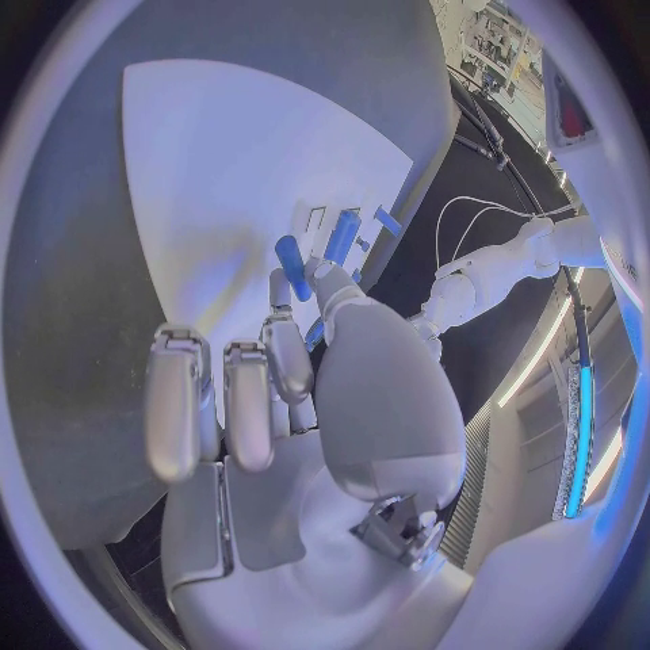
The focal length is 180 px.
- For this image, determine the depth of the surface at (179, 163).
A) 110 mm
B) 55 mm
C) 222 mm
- B) 55 mm
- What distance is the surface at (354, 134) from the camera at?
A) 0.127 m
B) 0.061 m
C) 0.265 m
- A) 0.127 m
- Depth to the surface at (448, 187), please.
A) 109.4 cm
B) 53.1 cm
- B) 53.1 cm
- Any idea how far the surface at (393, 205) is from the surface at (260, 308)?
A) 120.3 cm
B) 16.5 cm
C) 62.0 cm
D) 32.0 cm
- D) 32.0 cm
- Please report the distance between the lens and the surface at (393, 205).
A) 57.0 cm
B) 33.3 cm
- B) 33.3 cm
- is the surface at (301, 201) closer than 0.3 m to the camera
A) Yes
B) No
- A) Yes
